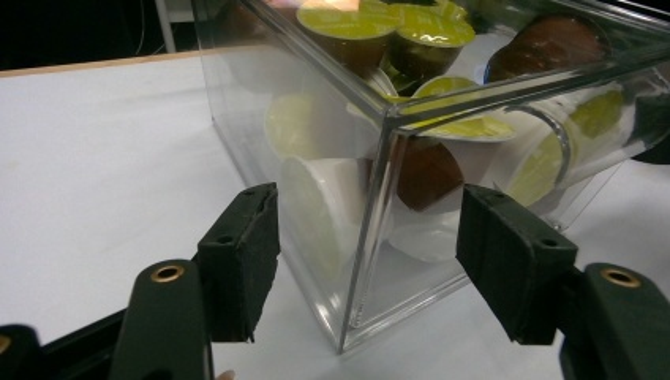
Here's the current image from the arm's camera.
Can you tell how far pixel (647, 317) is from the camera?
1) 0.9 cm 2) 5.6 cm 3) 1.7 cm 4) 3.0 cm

2

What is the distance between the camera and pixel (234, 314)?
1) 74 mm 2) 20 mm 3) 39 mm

1

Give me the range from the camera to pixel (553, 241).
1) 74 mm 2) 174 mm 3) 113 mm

1

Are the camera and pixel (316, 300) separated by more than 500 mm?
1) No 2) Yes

1

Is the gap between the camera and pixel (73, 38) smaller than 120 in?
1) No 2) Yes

2

